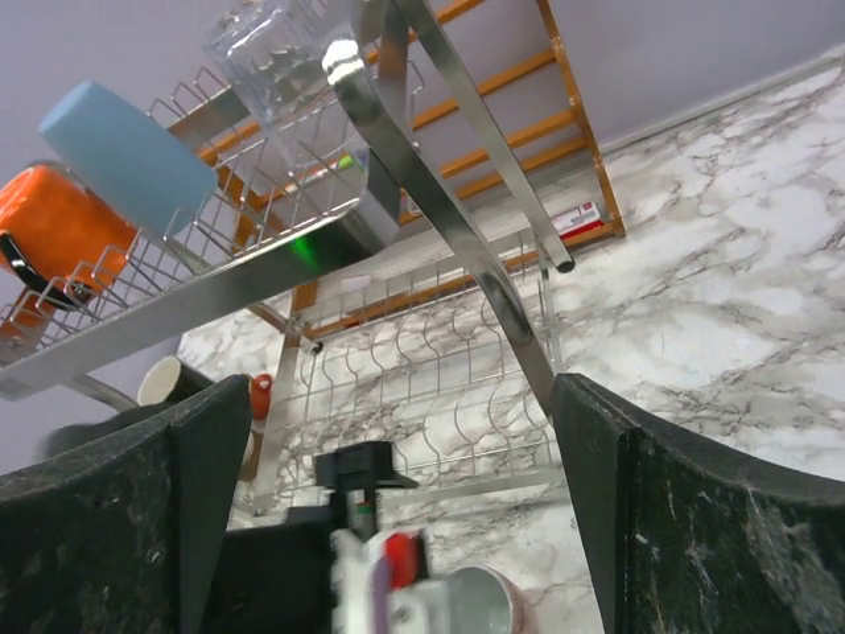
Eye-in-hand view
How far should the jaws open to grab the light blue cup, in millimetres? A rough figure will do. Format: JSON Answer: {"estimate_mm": 68}
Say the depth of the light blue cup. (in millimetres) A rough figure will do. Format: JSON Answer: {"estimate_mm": 364}
